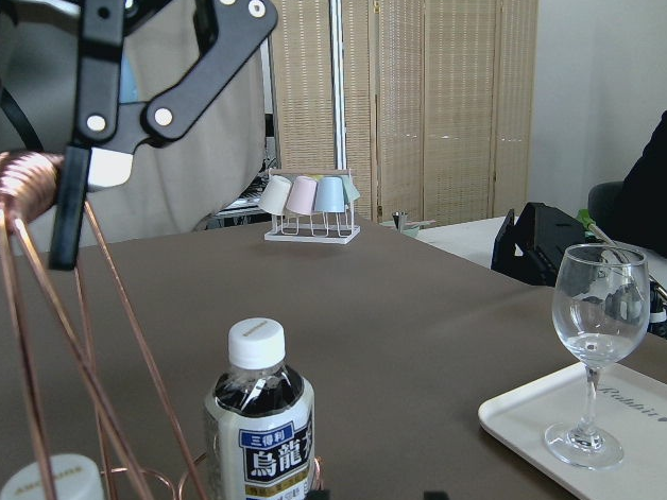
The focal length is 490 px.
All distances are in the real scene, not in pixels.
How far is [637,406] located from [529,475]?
0.18 meters

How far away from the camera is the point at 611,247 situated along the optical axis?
0.45 meters

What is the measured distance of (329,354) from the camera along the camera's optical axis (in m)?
0.68

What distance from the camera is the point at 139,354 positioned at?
0.71 meters

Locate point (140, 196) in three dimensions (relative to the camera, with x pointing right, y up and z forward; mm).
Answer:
(-736, 203, 1878)

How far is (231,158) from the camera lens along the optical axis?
77.78 inches

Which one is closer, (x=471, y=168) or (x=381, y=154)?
(x=381, y=154)

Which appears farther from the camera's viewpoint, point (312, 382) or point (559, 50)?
point (559, 50)

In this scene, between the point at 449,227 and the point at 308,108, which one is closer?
the point at 449,227

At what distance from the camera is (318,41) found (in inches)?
74.73

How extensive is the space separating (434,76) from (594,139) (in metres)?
1.16

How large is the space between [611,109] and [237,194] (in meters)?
2.07

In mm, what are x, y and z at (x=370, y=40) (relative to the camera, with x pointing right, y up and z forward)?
(140, 799, 1875)

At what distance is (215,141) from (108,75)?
6.112 feet

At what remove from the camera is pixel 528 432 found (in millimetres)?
502

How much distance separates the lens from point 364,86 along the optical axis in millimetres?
1917

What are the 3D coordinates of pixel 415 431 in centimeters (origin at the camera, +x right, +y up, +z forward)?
(8.6, -19.1, 51.5)

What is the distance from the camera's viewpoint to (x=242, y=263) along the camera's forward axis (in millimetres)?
1095

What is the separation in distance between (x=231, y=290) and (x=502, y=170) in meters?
1.96

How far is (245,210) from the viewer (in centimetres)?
204.9

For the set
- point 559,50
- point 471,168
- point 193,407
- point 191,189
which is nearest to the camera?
point 193,407

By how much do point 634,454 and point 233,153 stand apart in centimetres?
176.5

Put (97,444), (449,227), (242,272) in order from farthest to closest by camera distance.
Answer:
(449,227) > (242,272) > (97,444)
